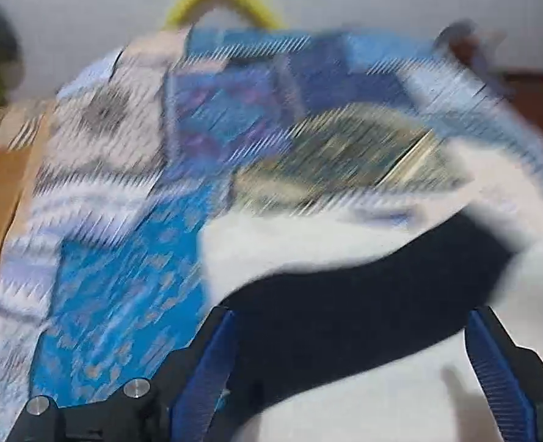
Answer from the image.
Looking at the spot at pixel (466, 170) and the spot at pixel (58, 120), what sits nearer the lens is the spot at pixel (466, 170).
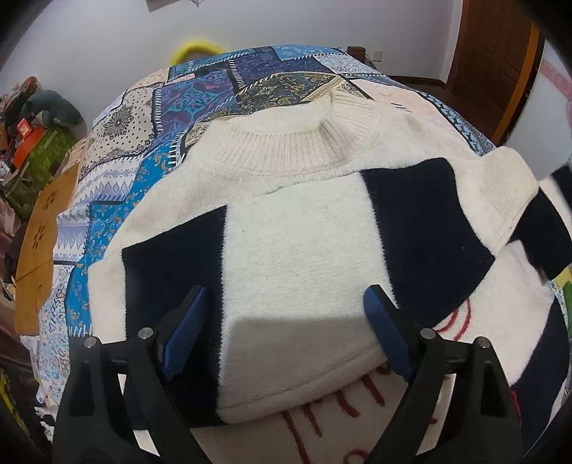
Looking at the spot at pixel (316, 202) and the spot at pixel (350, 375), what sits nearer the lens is the spot at pixel (350, 375).
